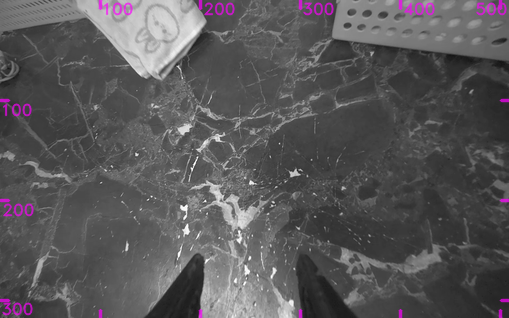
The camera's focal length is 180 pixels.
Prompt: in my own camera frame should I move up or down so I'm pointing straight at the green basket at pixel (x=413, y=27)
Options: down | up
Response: up

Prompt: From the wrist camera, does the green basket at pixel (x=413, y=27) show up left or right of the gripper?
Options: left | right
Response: right

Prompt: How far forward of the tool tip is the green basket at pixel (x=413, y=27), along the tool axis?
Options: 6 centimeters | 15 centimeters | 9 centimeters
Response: 15 centimeters

